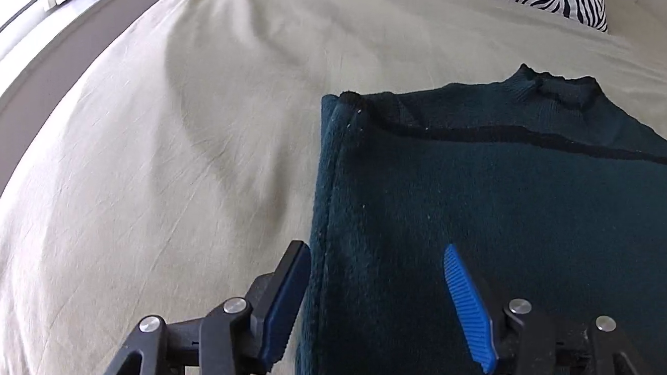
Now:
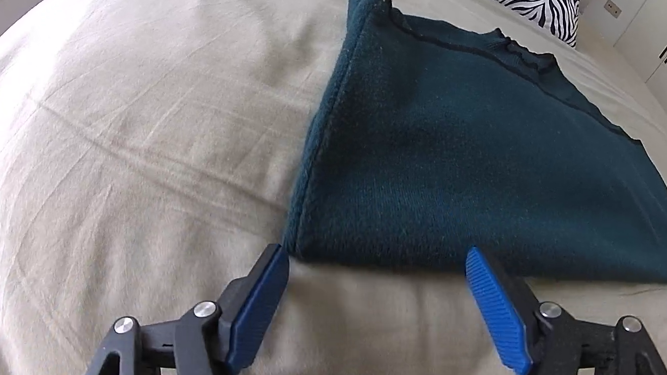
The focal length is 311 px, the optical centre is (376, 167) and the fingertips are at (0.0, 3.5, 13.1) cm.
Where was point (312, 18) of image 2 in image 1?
[284, 144]
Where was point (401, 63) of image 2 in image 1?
[399, 210]
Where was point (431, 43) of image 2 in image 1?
[441, 140]
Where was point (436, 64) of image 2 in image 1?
[448, 180]
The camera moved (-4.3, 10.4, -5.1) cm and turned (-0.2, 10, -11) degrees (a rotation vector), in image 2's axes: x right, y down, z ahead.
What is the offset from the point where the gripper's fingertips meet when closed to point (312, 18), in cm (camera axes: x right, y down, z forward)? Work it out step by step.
Same point in image 1: (284, 144)
Lens distortion: too large to triangulate
Depth by eye ~ 25.3 cm
Right of the camera ~ -5.7 cm
Down from the camera ~ -13.4 cm
Offset = (right, down, depth) - fingertips = (-5.7, -13.4, 25.3) - (0.0, 3.5, 13.1) = (-5.7, -16.9, 12.2) cm
Between the fingers? no
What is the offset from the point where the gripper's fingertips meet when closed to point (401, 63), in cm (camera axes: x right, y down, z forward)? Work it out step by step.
Same point in image 1: (399, 210)
Lens distortion: small
With the camera's turn undone = (399, 210) rotated by (0.2, -10, 11) degrees = (336, 207)
Disparity in y = 207 - 63 = 144 px
Pixels from centre = 207 - 167 = 40 px
Depth = (focal length * move down - pixels from centre * move ahead) / disparity = (311 * 10.4 - 40 * (-5.1)) / 144 = (3234.4 - (-204)) / 144 = 3438.4 / 144 = 23.9 cm
Right of the camera ~ 2.0 cm
Down from the camera ~ -8.3 cm
Offset = (right, down, depth) - fingertips = (2.0, -8.3, 23.9) - (0.0, 3.5, 13.1) = (2.0, -11.8, 10.8) cm
Between the fingers? no
